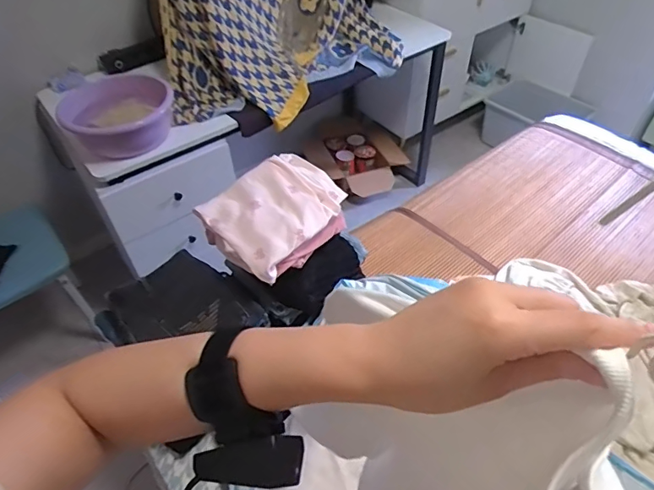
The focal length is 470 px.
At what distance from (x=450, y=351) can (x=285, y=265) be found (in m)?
0.722

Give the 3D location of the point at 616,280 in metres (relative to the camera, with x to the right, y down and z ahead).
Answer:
(0.797, 0.099, 1.298)

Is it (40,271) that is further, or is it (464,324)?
(40,271)

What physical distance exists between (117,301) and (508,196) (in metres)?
1.147

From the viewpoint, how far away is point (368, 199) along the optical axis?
2240 mm

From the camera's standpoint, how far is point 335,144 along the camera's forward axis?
2401 mm

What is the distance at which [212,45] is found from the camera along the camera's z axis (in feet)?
4.740

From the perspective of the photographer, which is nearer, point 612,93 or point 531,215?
point 531,215

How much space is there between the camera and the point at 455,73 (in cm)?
223.1

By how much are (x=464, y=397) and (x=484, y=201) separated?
1.286 metres

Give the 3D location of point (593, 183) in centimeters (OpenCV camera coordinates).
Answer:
(86.3, -19.8, 152.6)

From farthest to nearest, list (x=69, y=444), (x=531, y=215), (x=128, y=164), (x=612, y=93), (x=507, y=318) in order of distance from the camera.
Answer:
1. (x=612, y=93)
2. (x=531, y=215)
3. (x=128, y=164)
4. (x=69, y=444)
5. (x=507, y=318)

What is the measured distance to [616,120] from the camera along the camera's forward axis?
92.92 inches

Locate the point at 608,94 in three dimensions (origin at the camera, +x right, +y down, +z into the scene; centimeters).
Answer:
(141.9, -75.9, 237.3)

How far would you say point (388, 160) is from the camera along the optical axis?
2.330m

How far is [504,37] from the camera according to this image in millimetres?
2438

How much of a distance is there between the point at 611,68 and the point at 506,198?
1413mm

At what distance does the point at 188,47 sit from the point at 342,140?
3.622ft

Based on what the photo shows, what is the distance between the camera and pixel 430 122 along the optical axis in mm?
2083

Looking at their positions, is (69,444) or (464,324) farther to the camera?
(69,444)

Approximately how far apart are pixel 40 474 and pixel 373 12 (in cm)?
193.5

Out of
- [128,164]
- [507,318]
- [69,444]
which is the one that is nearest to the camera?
[507,318]

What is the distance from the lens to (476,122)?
8.299ft
